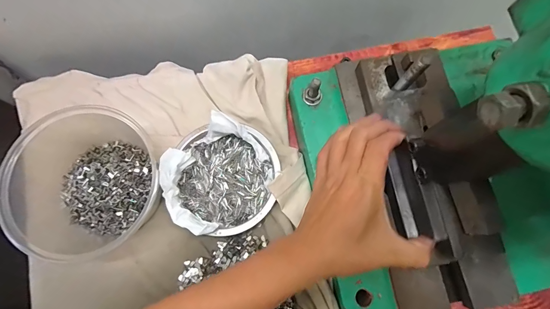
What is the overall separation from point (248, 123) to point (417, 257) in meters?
0.22

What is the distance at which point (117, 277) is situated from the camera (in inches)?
12.65

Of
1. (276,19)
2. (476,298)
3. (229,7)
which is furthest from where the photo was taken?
(276,19)

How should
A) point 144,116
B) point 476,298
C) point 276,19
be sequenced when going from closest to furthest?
point 476,298 < point 144,116 < point 276,19

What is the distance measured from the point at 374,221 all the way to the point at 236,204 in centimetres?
15.7

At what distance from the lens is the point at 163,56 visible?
40.3cm

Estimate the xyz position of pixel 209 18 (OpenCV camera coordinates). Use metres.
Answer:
(-0.088, -0.184, 0.407)

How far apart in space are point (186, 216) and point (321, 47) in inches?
14.13

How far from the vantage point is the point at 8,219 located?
268mm

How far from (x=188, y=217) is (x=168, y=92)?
0.16m

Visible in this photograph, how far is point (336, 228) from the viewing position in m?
0.23

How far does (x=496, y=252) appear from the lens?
26.7 cm

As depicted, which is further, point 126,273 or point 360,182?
point 126,273

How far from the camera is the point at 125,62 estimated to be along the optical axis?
1.302 feet

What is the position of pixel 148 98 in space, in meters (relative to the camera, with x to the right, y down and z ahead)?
(-0.157, -0.070, 0.373)

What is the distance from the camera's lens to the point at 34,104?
1.170ft

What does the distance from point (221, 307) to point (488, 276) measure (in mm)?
234

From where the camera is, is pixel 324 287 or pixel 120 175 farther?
pixel 120 175

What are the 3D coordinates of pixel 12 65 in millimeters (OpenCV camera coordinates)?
(-350, -120, 401)

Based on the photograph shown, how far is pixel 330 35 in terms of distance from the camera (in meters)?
0.50

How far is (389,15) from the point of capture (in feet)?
1.56

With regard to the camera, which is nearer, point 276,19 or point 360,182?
point 360,182

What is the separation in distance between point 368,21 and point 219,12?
9.46 inches
